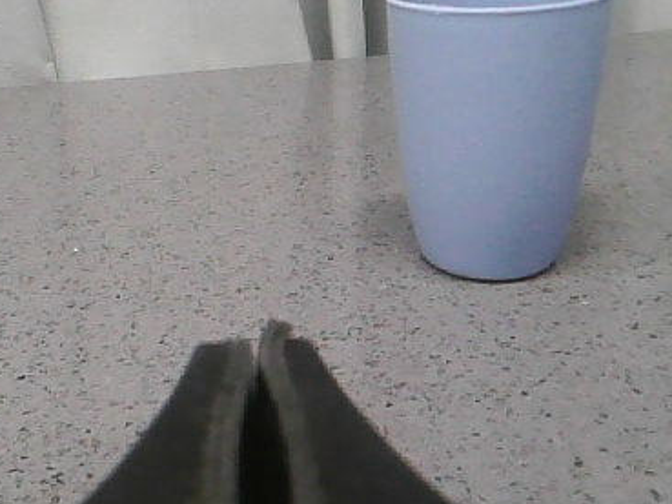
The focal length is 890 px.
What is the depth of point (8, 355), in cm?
31.3
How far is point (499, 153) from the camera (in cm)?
30.9
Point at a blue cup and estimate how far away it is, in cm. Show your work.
Position in the image: (499, 124)
Edges: (397, 127), (592, 127)
Apparent size = 592 − 397 = 195 px
True size ≈ 6.8 cm
Depth = focal length × true size / apparent size = 890 × 6.8 / 195 = 31.0 cm
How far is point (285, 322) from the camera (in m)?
0.293
